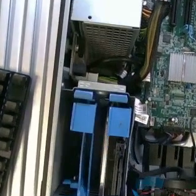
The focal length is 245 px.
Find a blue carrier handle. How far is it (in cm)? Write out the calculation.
Pixel: (119, 123)
Edges: (119, 136), (121, 94)
Span in the image = √((121 - 119)² + (136 - 94)²) = 42 px
True span ≈ 3.9 cm
Distance = focal length × true span / span in the image = 245 × 3.9 / 42 = 22.8 cm
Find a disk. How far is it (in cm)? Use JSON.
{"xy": [114, 163], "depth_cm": 23.4}
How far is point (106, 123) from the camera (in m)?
0.237
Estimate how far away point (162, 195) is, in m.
0.278
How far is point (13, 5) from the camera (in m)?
0.384
